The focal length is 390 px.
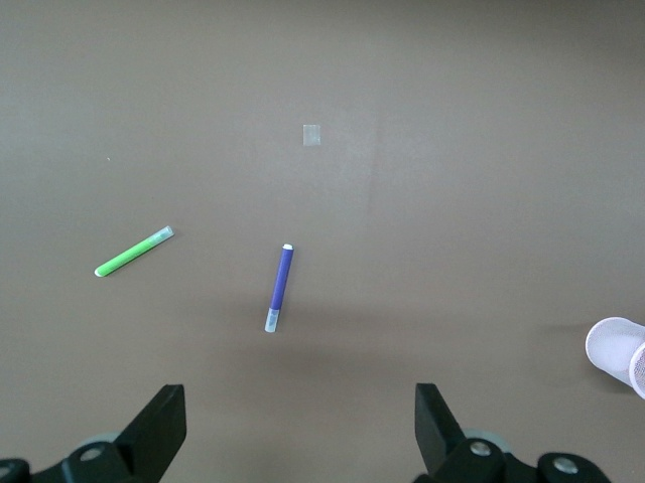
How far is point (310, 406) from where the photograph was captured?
589 mm

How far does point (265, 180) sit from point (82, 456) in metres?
0.489

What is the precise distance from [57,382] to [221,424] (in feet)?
0.864

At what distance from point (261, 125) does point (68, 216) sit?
32.4cm

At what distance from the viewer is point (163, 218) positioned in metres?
0.577

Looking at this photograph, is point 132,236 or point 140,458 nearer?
point 140,458

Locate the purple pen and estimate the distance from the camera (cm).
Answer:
[280, 287], 57.1 cm

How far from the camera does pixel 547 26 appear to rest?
21.10 inches

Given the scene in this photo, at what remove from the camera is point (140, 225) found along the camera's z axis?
1.900ft

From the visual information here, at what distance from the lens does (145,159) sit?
572 millimetres

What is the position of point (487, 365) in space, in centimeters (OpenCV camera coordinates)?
(23.9, 17.7, 57.4)

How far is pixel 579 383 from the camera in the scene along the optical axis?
1.872 ft

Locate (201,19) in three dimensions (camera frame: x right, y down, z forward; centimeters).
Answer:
(-17.8, -32.4, 55.4)

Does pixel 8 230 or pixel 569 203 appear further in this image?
pixel 8 230

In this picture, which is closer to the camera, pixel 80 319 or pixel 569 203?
pixel 569 203

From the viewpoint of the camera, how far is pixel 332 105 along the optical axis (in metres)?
0.556

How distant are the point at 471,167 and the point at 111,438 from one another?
2.241 feet

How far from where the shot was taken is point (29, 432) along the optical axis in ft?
1.997
